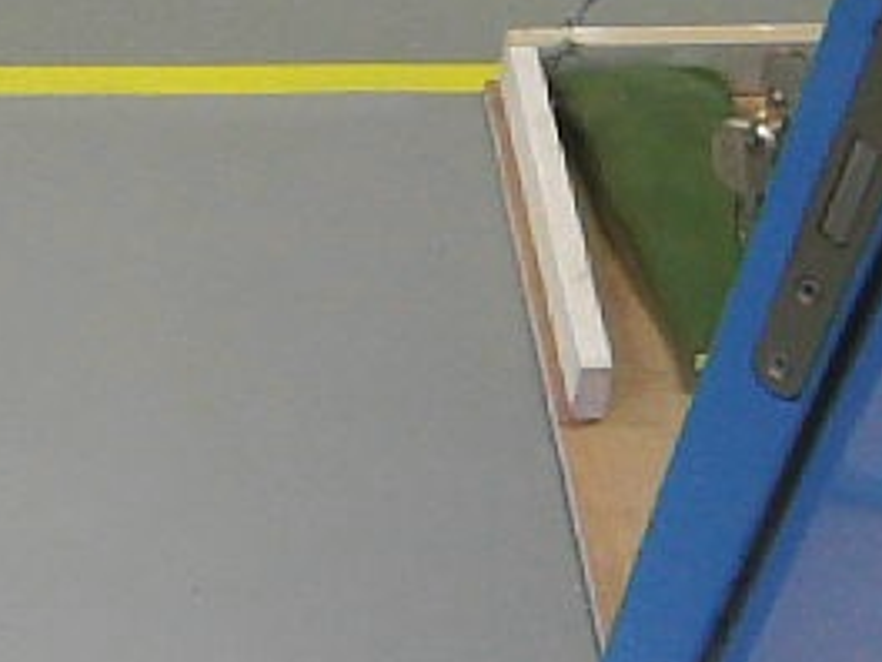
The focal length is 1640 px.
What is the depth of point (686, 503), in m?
0.580
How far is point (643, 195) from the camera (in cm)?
177.5
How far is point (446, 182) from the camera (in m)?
1.936
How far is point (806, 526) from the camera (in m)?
0.559
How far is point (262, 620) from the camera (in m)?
1.533
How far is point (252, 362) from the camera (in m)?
1.737
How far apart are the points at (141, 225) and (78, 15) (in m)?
0.397
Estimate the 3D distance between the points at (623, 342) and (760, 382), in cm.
122.0
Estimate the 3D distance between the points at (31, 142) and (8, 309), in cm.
27.3
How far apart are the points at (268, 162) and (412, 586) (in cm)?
62.7
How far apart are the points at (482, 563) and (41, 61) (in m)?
0.914
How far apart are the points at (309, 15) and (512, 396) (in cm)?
74.7
